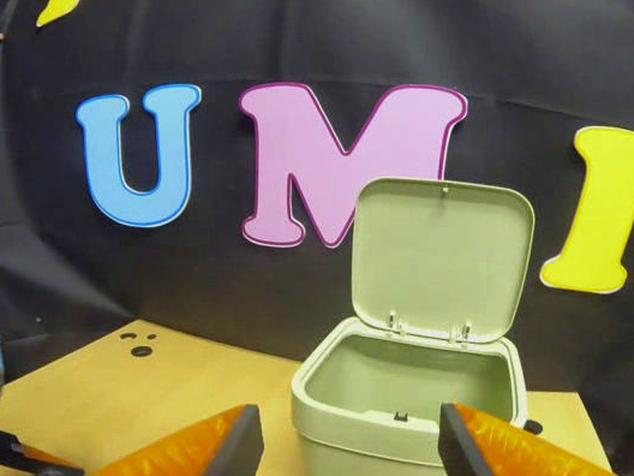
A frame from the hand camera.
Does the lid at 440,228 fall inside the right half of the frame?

yes

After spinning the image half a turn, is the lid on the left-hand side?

yes

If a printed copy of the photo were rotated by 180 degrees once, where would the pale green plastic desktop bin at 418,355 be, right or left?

left

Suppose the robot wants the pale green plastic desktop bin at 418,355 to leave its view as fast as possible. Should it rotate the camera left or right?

left

